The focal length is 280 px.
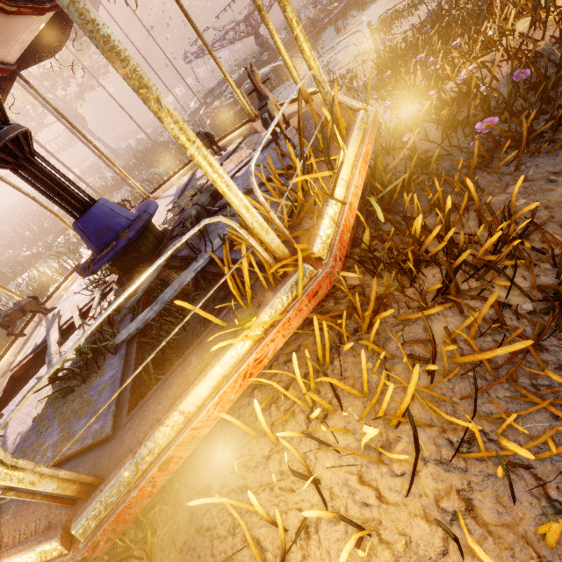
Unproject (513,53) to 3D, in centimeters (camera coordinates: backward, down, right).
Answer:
(-326, -264, 269)

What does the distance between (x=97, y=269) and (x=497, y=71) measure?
603 cm

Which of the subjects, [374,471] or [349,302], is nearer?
[374,471]

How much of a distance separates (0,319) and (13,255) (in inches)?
1023

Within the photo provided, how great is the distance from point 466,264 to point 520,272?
0.37m

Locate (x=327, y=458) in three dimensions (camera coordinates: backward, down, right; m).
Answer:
(-1.50, 0.95, 0.25)

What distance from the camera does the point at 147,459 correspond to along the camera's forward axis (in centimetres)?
158

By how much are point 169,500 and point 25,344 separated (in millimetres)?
5555

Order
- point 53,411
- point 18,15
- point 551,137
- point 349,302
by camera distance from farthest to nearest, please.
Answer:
point 18,15, point 53,411, point 551,137, point 349,302

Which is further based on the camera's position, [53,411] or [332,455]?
[53,411]

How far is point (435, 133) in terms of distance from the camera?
3836 mm

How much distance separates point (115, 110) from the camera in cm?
6794

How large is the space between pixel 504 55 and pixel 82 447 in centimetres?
645

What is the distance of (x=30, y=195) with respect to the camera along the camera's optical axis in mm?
6449

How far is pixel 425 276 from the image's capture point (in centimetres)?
233

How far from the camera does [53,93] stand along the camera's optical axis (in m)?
25.6

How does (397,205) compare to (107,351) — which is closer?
(107,351)

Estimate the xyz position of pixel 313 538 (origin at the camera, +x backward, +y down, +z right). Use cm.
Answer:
(-131, 120, 15)

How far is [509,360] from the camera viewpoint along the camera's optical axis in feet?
4.94

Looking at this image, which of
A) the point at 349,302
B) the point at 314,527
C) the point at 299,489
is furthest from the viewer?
the point at 349,302

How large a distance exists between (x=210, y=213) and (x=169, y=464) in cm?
324

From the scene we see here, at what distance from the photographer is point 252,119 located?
236 inches

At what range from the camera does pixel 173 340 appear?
3.26 meters
